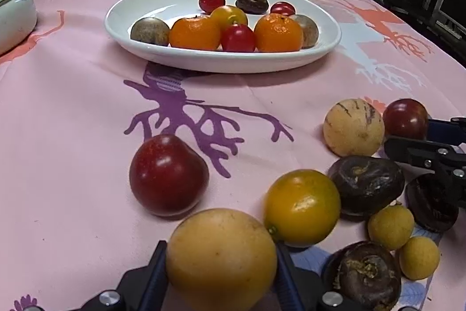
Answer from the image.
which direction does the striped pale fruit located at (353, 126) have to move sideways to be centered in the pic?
Left

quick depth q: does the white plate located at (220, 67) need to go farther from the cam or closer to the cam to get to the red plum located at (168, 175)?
Closer

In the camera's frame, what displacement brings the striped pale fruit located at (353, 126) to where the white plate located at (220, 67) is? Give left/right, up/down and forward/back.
81 mm to the left / 52 mm up / 43 mm forward

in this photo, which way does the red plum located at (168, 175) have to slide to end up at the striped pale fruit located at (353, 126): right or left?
Right

